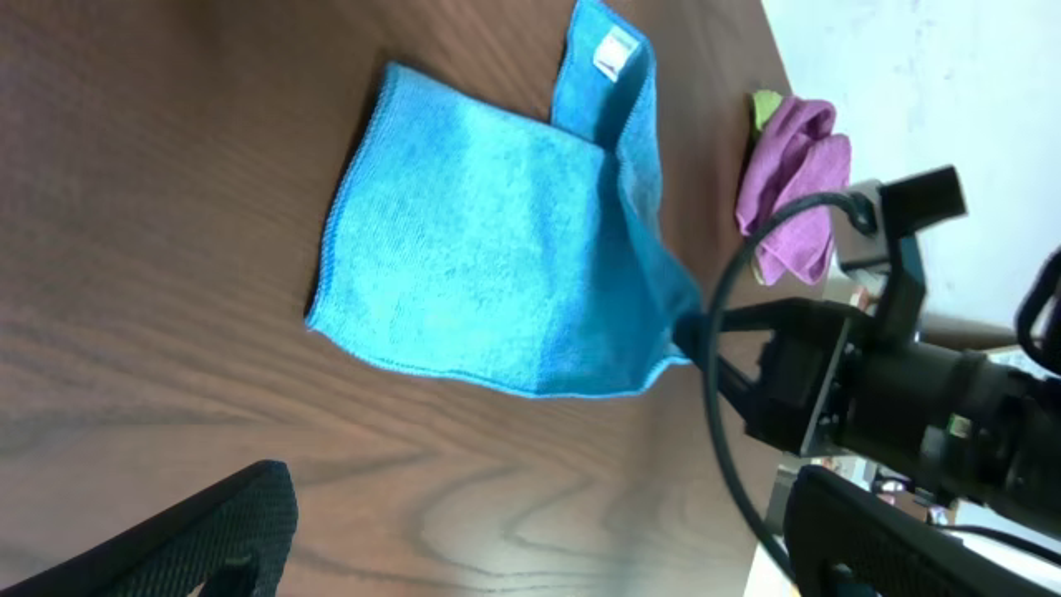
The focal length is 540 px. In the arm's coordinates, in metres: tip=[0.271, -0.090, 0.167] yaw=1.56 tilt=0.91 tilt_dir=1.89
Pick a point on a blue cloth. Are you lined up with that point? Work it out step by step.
Blue cloth: pixel (506, 284)
Spot straight below the gripper: (173, 324)
Error right in the picture ≈ 0.176 m
Error up in the picture ≈ -0.005 m (measured in the arm's xy plane; from this camera angle, the point appears above the landing spot)
Picture right, in the arm's axes = (cos(yaw), sin(yaw)) = (cos(1.56), sin(1.56)) = (0.011, 1.000)
Picture up, in the arm's axes = (-sin(yaw), cos(yaw)) = (-1.000, 0.011)
Move = error right × picture right + error up × picture up = 0.176 × (0.011, 1.000) + (-0.005) × (-1.000, 0.011) = (0.007, 0.176) m
New position = tip + move = (0.271, -0.090) + (0.007, 0.176) = (0.278, 0.086) m
Length of the move = √(0.007² + 0.176²) = 0.176 m
Lined up (within 0.02 m)? 0.176 ≥ 0.02, so no
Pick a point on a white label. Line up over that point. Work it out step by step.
White label: pixel (614, 52)
Spot straight below the gripper: (173, 324)
Error right in the picture ≈ 0.277 m
Error up in the picture ≈ 0.147 m
Picture right, in the arm's axes = (cos(yaw), sin(yaw)) = (cos(1.56), sin(1.56)) = (0.011, 1.000)
Picture up, in the arm's axes = (-sin(yaw), cos(yaw)) = (-1.000, 0.011)
Move = error right × picture right + error up × picture up = 0.277 × (0.011, 1.000) + 0.147 × (-1.000, 0.011) = (-0.144, 0.279) m
New position = tip + move = (0.271, -0.090) + (-0.144, 0.279) = (0.127, 0.189) m
Length of the move = √((-0.144)² + 0.279²) = 0.314 m
Lined up before the move (within 0.02 m)? 0.314 ≥ 0.02, so no
